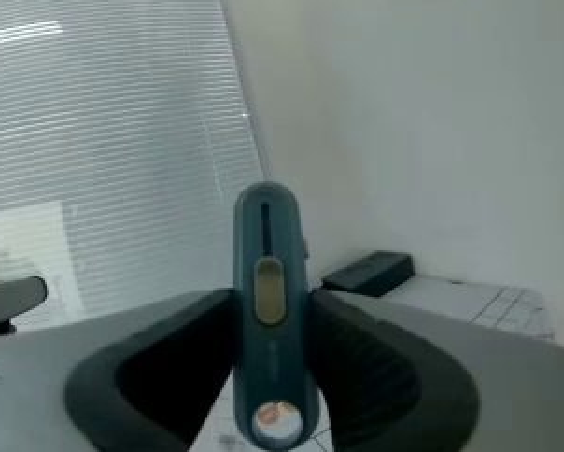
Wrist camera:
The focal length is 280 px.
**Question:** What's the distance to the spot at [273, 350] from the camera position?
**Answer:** Approx. 112mm

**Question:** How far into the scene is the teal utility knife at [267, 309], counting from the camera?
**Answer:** Approx. 115mm

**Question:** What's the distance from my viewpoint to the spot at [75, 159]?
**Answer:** Approx. 716mm

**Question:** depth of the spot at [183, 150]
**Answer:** Approx. 838mm

